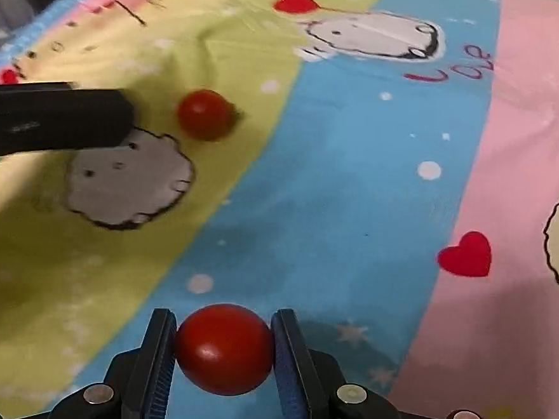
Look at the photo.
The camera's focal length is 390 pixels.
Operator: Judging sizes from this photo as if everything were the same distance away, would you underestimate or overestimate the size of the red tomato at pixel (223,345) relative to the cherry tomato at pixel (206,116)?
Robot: Overestimate.
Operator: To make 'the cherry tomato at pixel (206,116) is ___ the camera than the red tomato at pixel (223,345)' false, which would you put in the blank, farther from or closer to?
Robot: Closer to.
